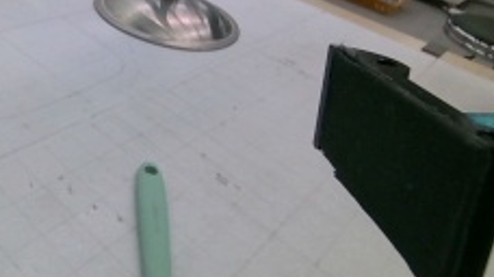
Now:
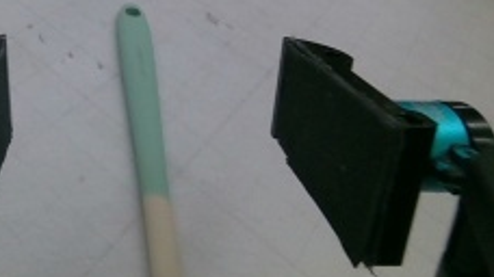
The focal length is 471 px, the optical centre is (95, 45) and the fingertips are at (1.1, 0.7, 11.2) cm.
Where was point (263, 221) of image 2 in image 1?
out of view
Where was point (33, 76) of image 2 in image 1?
[61, 225]
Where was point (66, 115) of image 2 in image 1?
[87, 264]
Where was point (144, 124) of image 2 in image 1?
out of view
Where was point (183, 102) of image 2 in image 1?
[192, 259]
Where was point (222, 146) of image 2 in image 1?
out of view
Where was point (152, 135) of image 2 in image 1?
out of view
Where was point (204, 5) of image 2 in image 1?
[215, 166]
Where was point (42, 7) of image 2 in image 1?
[72, 161]
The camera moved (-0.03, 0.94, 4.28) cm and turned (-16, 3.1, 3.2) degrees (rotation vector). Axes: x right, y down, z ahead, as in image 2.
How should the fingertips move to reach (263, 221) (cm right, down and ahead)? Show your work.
Match in image 1: out of view, so can't triangulate
Estimated depth ≈ 16.3 cm
Right of the camera = (x − centre x) × depth ÷ focal length = (263 − 95) × 16.3 ÷ 471 = 5.8 cm
Down from the camera = (y − centre y) × depth ÷ focal length = (221 − 45) × 16.3 ÷ 471 = 6.1 cm
Offset = (right, down, depth) − fingertips = (5.8, 6.1, 16.3) − (1.1, 0.7, 11.2) = (4.7, 5.4, 5.1) cm
Between the fingers? no
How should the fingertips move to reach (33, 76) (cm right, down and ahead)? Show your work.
Match in image 1: (61, 225)
Lens distortion: small, but there's too little parallax to triangulate reliably
Estimated depth ≈ 19.6 cm
Right of the camera = (x − centre x) × depth ÷ focal length = (33 − 95) × 19.6 ÷ 471 = -2.6 cm
Down from the camera = (y − centre y) × depth ÷ focal length = (76 − 45) × 19.6 ÷ 471 = 1.3 cm
Offset = (right, down, depth) − fingertips = (-2.6, 1.3, 19.6) − (1.1, 0.7, 11.2) = (-3.7, 0.6, 8.4) cm
Between the fingers? no
